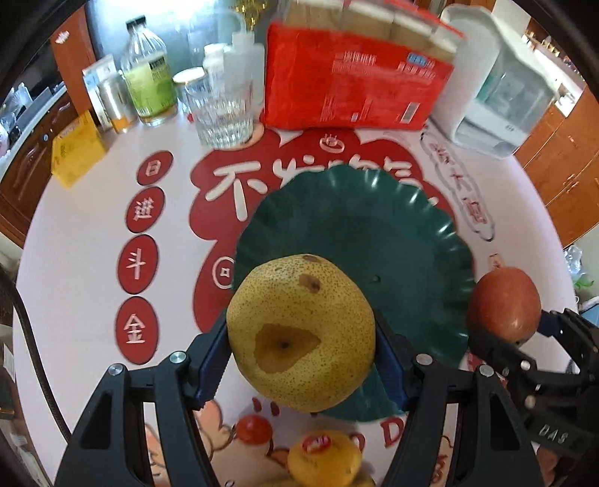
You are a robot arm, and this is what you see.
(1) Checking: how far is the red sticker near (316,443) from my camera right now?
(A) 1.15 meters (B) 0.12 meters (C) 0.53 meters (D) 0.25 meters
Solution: B
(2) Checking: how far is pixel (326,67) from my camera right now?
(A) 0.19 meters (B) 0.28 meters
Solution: A
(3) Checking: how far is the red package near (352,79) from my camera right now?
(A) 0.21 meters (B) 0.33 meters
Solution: A
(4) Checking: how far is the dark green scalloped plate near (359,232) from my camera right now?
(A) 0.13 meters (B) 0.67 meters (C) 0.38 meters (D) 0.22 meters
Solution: D
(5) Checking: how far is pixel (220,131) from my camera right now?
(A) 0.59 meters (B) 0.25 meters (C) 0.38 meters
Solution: B
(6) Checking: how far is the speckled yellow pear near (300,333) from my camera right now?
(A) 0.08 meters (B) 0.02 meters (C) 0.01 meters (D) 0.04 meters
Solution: A
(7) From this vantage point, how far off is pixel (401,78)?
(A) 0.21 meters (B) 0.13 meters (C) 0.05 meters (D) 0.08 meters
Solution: A
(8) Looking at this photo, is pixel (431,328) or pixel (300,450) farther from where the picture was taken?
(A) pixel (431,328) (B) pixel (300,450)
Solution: A
